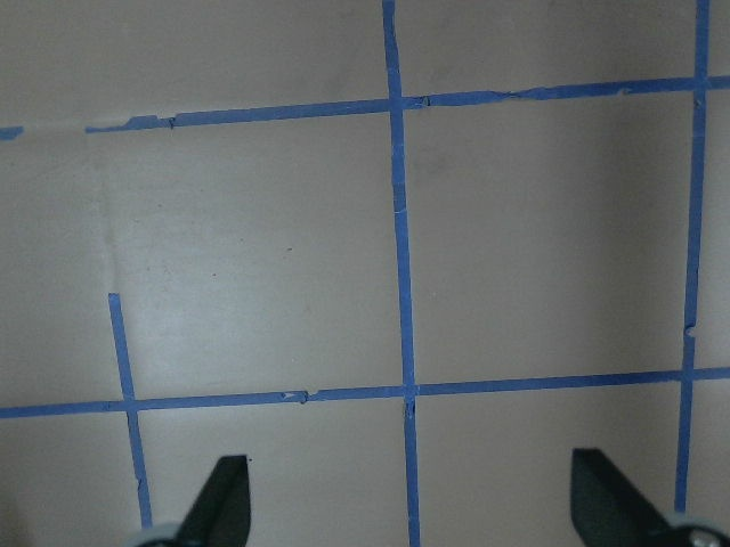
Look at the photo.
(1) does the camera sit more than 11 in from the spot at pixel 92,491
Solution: yes
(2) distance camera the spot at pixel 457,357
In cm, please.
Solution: 45.7
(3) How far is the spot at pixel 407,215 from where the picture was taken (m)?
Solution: 0.436
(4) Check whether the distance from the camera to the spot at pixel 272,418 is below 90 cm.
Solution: yes
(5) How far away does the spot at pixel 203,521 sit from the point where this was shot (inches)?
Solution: 4.4
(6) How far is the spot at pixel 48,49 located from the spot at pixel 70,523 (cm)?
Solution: 41.9
